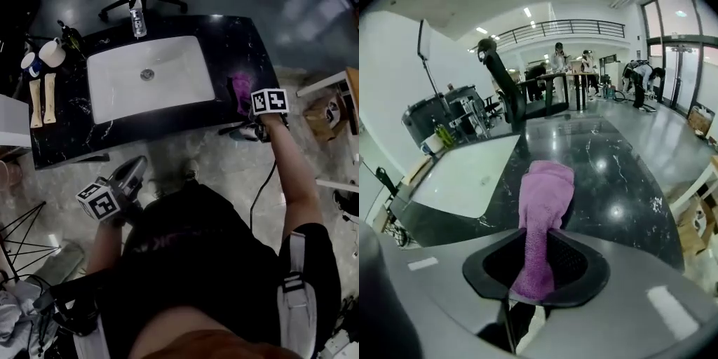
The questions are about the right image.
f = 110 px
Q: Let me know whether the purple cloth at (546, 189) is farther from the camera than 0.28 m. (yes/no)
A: No
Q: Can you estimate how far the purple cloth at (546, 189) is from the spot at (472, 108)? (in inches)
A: 17.8 in
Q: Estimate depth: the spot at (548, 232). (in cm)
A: 9.5 cm
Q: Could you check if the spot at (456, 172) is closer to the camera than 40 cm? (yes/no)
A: Yes
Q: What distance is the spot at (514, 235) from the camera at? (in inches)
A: 3.4 in
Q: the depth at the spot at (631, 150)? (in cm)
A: 18.1 cm
